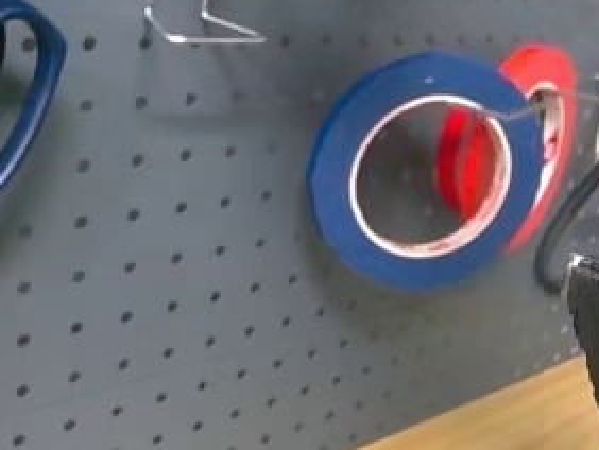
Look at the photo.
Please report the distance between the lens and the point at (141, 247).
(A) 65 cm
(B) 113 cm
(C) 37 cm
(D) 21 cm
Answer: (C) 37 cm
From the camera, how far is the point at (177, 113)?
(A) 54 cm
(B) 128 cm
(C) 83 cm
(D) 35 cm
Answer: (D) 35 cm
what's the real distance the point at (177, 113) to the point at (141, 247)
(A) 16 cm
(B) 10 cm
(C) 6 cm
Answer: (C) 6 cm
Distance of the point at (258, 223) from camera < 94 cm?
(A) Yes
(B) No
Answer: (A) Yes
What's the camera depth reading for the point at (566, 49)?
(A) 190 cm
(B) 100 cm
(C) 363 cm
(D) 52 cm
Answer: (D) 52 cm
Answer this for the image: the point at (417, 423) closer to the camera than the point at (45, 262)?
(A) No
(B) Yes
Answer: (A) No
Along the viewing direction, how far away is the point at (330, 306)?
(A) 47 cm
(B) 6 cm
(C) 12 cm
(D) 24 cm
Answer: (A) 47 cm
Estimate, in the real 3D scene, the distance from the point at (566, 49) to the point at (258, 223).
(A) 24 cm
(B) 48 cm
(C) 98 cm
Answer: (A) 24 cm
